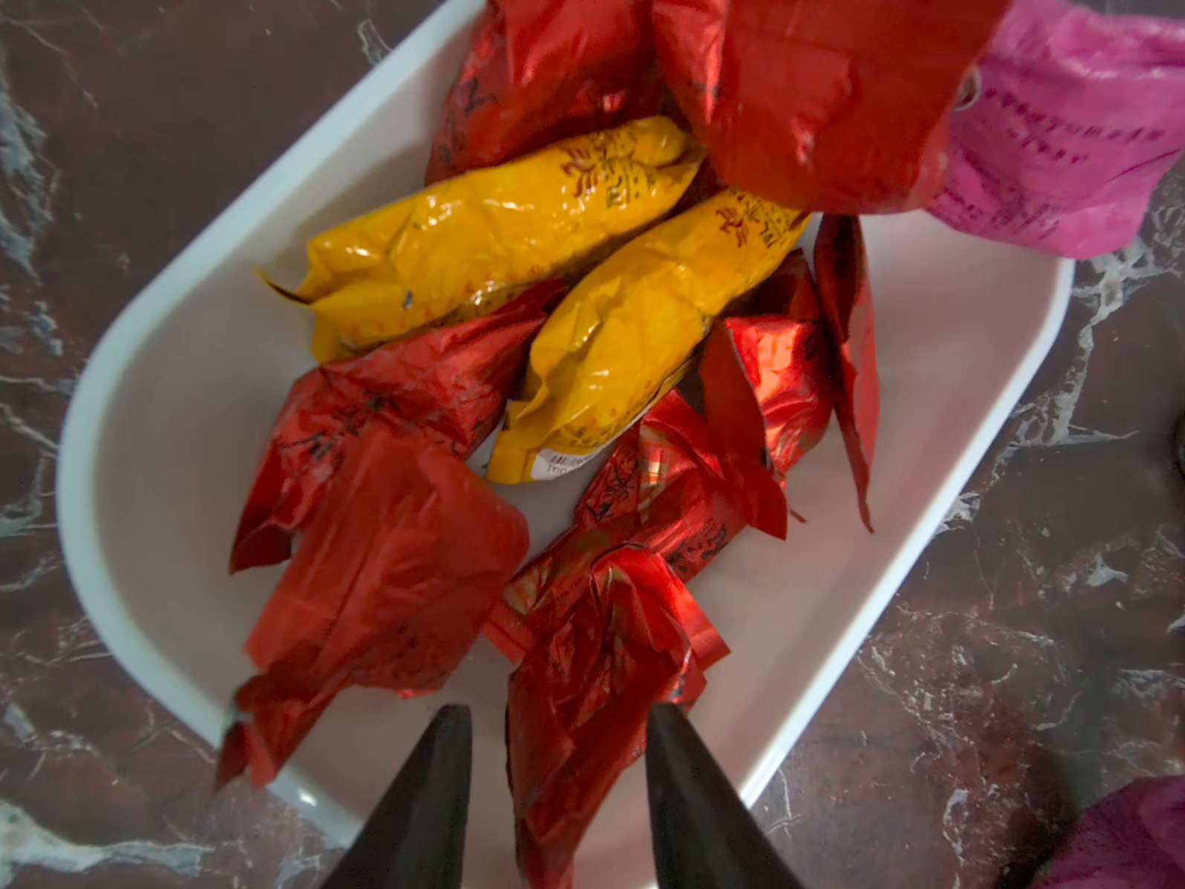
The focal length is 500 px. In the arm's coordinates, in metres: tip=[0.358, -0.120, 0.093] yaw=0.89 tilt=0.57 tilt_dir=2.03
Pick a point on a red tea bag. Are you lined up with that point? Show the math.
Red tea bag: at (412, 548)
Spot straight below the gripper: (516, 646)
Gap right in the image ≈ -0.026 m
Gap up in the image ≈ 0.033 m
Image right, in the arm's axes = (cos(yaw), sin(yaw)) = (cos(0.89), sin(0.89)) = (0.629, 0.777)
Image up, in the arm's axes = (-sin(yaw), cos(yaw)) = (-0.777, 0.629)
Move = gap right · image right + gap up · image up = -0.026 · (0.629, 0.777) + 0.033 · (-0.777, 0.629) = (-0.042, 0.001) m
Target = tip + move = (0.358, -0.120) + (-0.042, 0.001) = (0.316, -0.119) m
Length of the move = √((-0.042)² + 0.001²) = 0.042 m
Lined up (within 0.02 m)? 0.042 ≥ 0.02, so no
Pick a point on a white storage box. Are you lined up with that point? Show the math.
White storage box: at (195, 365)
Spot straight below the gripper: (516, 646)
Gap right in the image ≈ -0.071 m
Gap up in the image ≈ 0.066 m
Image right, in the arm's axes = (cos(yaw), sin(yaw)) = (cos(0.89), sin(0.89)) = (0.629, 0.777)
Image up, in the arm's axes = (-sin(yaw), cos(yaw)) = (-0.777, 0.629)
Move = gap right · image right + gap up · image up = -0.071 · (0.629, 0.777) + 0.066 · (-0.777, 0.629) = (-0.096, -0.014) m
Target = tip + move = (0.358, -0.120) + (-0.096, -0.014) = (0.262, -0.134) m
Length of the move = √((-0.096)² + (-0.014)²) = 0.097 m
Lined up (within 0.02 m)? 0.097 ≥ 0.02, so no
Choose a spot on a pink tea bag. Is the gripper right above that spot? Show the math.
Pink tea bag: at (1094, 94)
Spot straight below the gripper: (516, 646)
Gap right in the image ≈ 0.104 m
Gap up in the image ≈ 0.115 m
Image right, in the arm's axes = (cos(yaw), sin(yaw)) = (cos(0.89), sin(0.89)) = (0.629, 0.777)
Image up, in the arm's axes = (-sin(yaw), cos(yaw)) = (-0.777, 0.629)
Move = gap right · image right + gap up · image up = 0.104 · (0.629, 0.777) + 0.115 · (-0.777, 0.629) = (-0.024, 0.153) m
Target = tip + move = (0.358, -0.120) + (-0.024, 0.153) = (0.334, 0.033) m
Length of the move = √((-0.024)² + 0.153²) = 0.155 m
Lined up (within 0.02 m)? 0.155 ≥ 0.02, so no
